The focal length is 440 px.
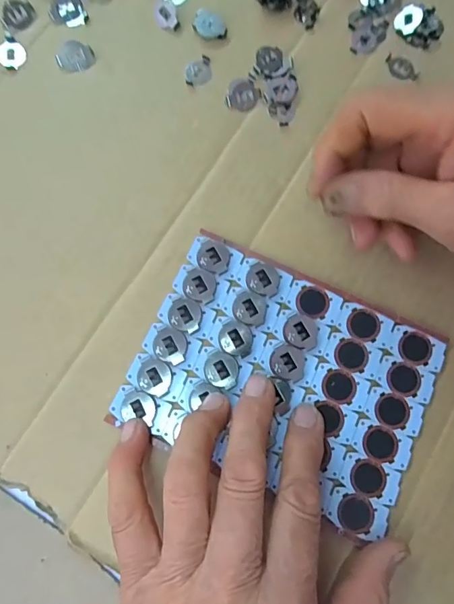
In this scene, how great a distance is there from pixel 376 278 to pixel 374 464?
100 millimetres

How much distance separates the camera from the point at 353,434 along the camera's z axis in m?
0.225

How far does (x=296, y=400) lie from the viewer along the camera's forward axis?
228 millimetres

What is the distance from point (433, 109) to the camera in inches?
7.10

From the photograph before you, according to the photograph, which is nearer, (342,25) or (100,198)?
(100,198)

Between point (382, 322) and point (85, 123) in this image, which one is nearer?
point (382, 322)

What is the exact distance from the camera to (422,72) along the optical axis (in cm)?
28.0

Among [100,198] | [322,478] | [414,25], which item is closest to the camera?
[322,478]

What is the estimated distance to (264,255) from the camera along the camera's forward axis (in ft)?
0.807

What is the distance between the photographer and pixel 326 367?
0.232 meters

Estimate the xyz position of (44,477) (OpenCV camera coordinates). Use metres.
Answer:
(-0.091, 0.088, 0.218)

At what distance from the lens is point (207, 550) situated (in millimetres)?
171

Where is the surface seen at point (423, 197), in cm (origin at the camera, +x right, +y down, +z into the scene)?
(8.7, -4.7, 19.3)

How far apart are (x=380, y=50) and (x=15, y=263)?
0.263m

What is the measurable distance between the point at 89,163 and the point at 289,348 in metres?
0.157

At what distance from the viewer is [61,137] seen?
0.844 ft

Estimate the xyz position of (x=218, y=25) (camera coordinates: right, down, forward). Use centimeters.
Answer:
(-0.5, -17.7, 27.8)

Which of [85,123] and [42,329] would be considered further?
[85,123]

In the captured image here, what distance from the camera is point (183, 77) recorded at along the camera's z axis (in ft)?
0.898

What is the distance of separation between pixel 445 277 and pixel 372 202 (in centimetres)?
7.9

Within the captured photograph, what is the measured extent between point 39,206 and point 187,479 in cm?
17.0

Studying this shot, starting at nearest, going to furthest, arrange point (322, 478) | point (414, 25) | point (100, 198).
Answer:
1. point (322, 478)
2. point (100, 198)
3. point (414, 25)

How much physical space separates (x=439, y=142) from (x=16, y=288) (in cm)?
22.3
